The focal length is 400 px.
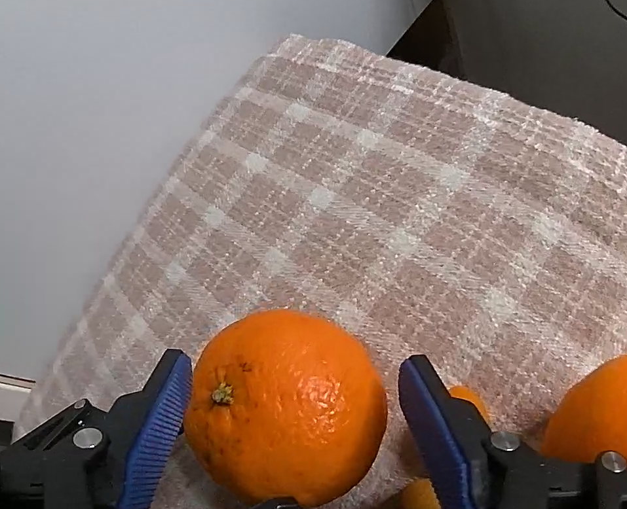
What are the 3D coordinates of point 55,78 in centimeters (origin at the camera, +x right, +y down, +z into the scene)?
(-13.2, -9.2, 16.3)

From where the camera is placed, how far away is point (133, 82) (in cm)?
19.9

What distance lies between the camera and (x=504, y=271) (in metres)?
0.151

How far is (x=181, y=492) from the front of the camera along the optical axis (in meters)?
0.168

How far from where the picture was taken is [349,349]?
11.5 centimetres

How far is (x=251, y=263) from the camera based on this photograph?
0.650 feet

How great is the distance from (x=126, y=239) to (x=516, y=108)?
0.242 m

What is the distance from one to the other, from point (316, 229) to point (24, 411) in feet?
0.886

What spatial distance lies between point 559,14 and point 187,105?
1.328 ft

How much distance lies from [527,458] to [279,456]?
0.206 ft

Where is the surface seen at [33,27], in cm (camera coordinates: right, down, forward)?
(-13.5, -11.3, 13.9)

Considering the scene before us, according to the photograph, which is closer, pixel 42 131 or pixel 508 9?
pixel 42 131

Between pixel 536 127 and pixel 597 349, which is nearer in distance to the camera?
pixel 597 349

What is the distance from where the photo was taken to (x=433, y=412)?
0.089 m

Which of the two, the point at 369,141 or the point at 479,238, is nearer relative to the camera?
the point at 479,238

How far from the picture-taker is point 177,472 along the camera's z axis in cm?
17.2

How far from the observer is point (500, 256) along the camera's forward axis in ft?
0.502

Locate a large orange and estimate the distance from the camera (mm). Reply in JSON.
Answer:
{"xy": [287, 406], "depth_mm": 101}
